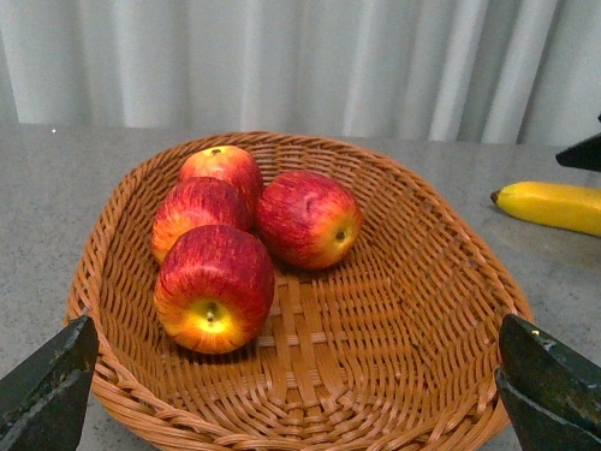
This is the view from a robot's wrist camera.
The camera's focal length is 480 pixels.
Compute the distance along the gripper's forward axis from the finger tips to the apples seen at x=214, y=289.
Still 11.6 cm.
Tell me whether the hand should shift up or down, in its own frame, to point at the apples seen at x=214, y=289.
Go down.
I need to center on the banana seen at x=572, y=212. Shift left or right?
Right, I think.
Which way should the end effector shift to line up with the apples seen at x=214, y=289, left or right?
Should be left.
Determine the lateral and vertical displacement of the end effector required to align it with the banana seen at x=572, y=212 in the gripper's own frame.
Shift 28.8 cm right and 13.9 cm down.
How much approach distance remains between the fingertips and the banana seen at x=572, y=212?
30.2 cm more.
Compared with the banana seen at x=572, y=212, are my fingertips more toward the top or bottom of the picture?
The fingertips are nearer the bottom of the picture than the banana seen at x=572, y=212.
